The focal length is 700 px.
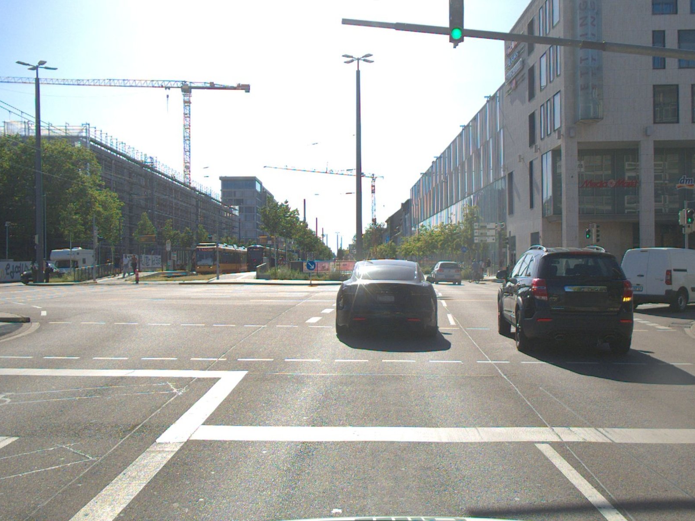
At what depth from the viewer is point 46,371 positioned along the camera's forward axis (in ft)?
30.9

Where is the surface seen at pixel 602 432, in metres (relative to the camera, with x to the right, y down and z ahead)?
(2.29, 1.47, 6.22)

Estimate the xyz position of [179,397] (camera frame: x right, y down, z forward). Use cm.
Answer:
(-187, 145, 789)

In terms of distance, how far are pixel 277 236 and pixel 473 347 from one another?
43475 millimetres

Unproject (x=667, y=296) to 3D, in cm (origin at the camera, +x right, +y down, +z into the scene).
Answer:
(910, 98, 1963)

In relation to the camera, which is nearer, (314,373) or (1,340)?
(314,373)

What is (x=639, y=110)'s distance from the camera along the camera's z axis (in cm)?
4668

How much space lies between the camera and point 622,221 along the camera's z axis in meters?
53.0

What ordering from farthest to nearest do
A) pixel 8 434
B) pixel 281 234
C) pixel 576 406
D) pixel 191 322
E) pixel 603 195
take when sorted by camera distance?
pixel 281 234
pixel 603 195
pixel 191 322
pixel 576 406
pixel 8 434

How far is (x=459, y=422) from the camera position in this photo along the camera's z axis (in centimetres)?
653

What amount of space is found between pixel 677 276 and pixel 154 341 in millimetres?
14826

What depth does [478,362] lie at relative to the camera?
1024 centimetres

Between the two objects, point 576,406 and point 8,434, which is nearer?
point 8,434

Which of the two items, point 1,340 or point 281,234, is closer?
point 1,340

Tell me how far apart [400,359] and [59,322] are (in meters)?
8.77

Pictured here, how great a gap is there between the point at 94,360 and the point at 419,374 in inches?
188

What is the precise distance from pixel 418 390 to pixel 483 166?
7019 cm

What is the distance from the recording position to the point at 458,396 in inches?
310

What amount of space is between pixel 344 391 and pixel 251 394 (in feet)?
3.50

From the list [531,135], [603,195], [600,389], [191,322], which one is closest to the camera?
[600,389]

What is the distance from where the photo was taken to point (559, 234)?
52786 mm

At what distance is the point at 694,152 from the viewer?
4963cm

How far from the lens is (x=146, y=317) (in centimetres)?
1709
